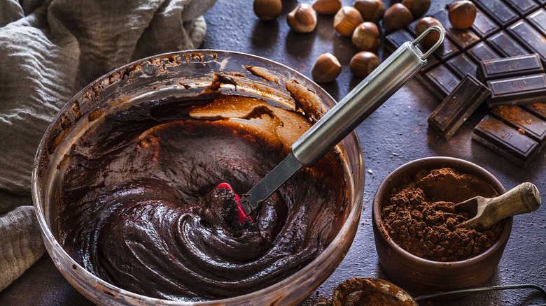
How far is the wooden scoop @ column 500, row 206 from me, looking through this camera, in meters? The wooden scoop @ column 500, row 206 lies at roughly 0.48 m from the camera.
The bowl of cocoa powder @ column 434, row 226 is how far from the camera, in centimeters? Measured from the camera, the bowl of cocoa powder @ column 434, row 226 is 50 cm away.
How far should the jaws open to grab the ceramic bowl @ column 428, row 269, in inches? A grasp on the ceramic bowl @ column 428, row 269 requires a jaw opening of about 3 in.
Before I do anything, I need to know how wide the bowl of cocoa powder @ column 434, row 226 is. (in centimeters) The bowl of cocoa powder @ column 434, row 226 has a width of 9 cm.
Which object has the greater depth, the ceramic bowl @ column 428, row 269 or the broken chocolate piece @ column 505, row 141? In this photo, of the ceramic bowl @ column 428, row 269 and the broken chocolate piece @ column 505, row 141, the more distant one is the broken chocolate piece.
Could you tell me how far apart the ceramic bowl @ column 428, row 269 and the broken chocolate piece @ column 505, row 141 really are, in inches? A straight line from the ceramic bowl @ column 428, row 269 to the broken chocolate piece @ column 505, row 141 would be 6 in long.
